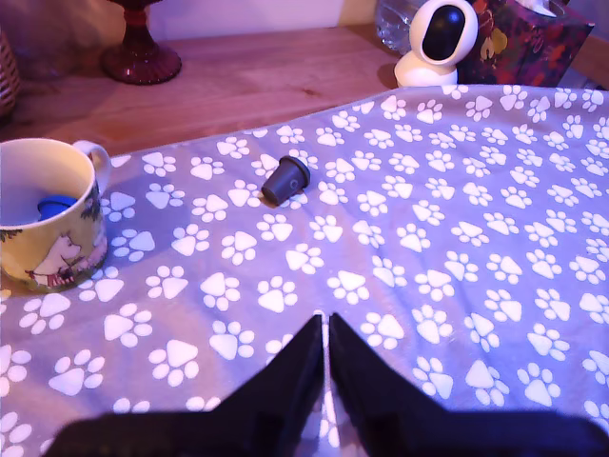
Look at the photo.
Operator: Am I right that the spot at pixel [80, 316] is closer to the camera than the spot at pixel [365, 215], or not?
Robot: yes
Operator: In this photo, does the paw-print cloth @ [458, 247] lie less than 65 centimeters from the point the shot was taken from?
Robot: yes
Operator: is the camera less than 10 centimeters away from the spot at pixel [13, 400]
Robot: no
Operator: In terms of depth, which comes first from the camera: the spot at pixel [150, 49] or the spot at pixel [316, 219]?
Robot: the spot at pixel [316, 219]
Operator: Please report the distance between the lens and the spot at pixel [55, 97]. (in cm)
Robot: 45.0 centimeters
